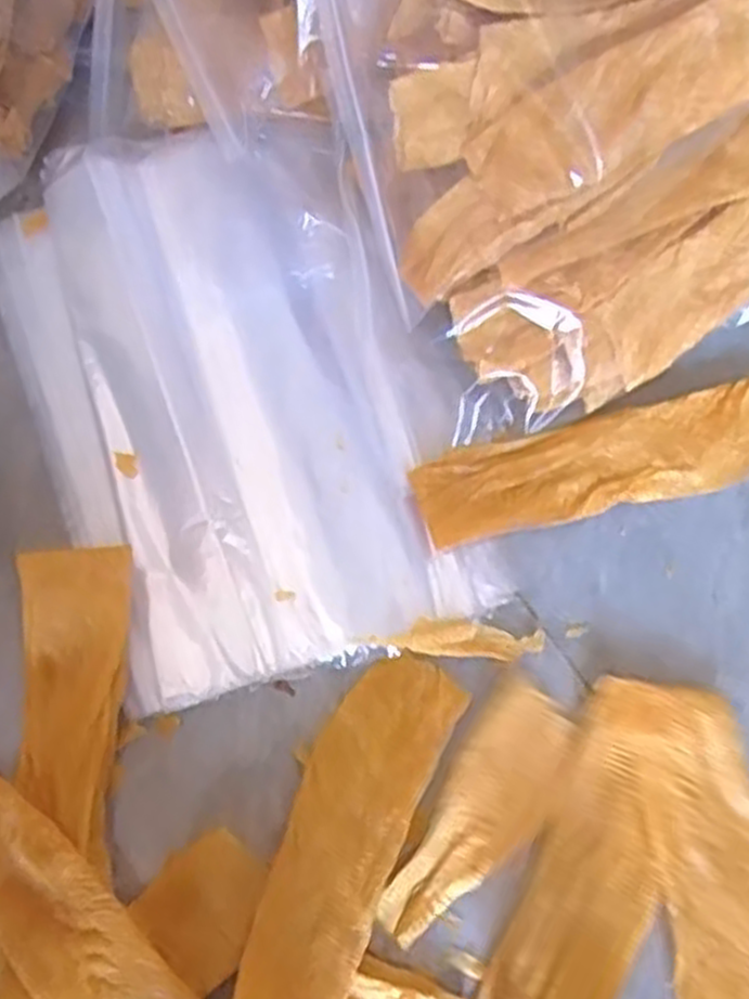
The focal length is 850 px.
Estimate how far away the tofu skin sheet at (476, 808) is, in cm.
59.3
